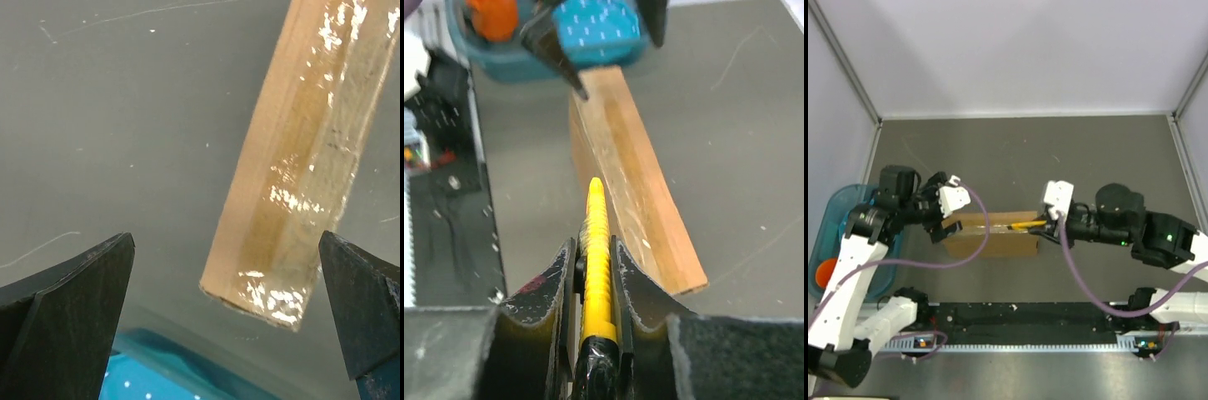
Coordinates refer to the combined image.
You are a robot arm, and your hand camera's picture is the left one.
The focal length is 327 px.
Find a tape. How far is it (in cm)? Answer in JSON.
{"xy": [318, 165], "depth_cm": 17.1}
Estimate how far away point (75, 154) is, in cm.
44.7
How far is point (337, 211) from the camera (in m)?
0.171
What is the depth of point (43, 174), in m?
0.468
